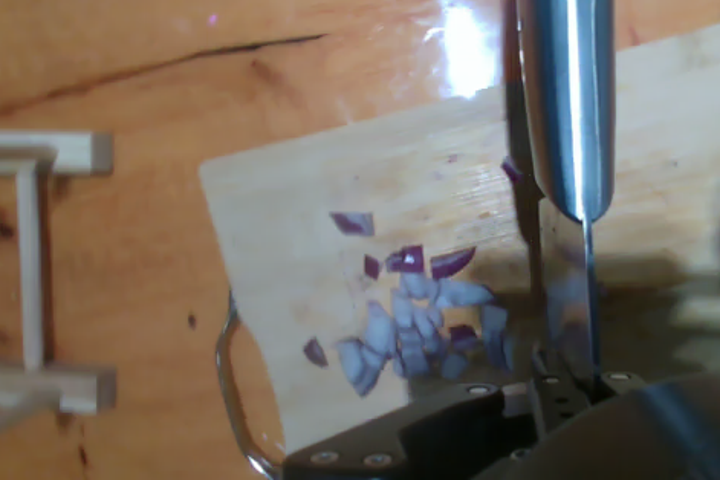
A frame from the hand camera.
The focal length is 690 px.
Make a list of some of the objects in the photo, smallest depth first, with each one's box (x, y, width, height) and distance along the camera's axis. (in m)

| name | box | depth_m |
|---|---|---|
| chopped red onion piece | [483, 330, 25, 38] | 0.325 |
| chopped red onion piece | [480, 304, 28, 35] | 0.325 |
| chopped red onion piece | [449, 324, 29, 28] | 0.326 |
| chopped red onion piece | [440, 353, 29, 26] | 0.326 |
| chopped red onion piece | [436, 278, 58, 31] | 0.327 |
| chopped red onion piece | [431, 246, 44, 34] | 0.327 |
| chopped red onion piece | [399, 272, 40, 28] | 0.328 |
| chopped red onion piece | [391, 289, 23, 40] | 0.329 |
| chopped red onion piece | [401, 245, 24, 29] | 0.329 |
| chopped red onion piece | [362, 301, 34, 55] | 0.331 |
| chopped red onion piece | [330, 212, 45, 25] | 0.331 |
| chopped red onion piece | [335, 338, 32, 47] | 0.333 |
| chopped red onion piece | [303, 336, 26, 32] | 0.337 |

